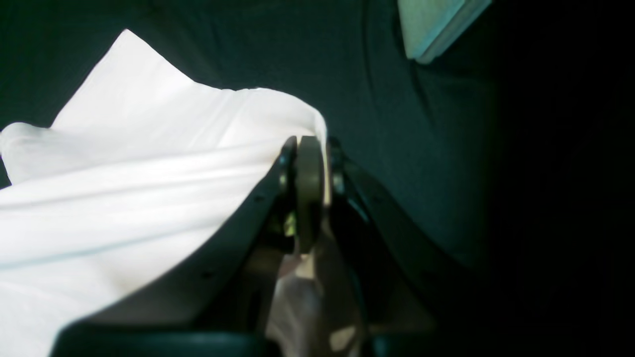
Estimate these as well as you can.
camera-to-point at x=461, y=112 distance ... 24.5 centimetres
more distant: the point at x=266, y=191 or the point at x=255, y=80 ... the point at x=255, y=80
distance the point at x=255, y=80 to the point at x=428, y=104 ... 15.7 centimetres
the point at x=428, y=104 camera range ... 24.5 centimetres
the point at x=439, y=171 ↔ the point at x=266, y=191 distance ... 19.7 centimetres
